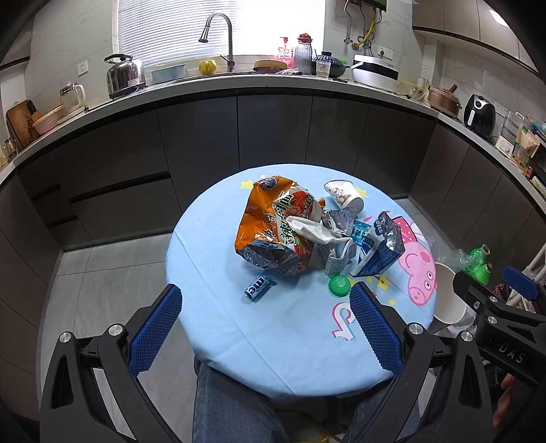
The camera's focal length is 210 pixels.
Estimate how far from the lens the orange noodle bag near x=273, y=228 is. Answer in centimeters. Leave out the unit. 29.9
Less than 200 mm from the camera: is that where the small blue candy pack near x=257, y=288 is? nope
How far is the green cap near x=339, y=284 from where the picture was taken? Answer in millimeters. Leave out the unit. 314
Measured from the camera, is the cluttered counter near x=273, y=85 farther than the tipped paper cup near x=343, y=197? yep
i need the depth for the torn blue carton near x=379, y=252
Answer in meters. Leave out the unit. 0.295
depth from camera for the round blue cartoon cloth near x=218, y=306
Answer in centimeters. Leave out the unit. 29.0
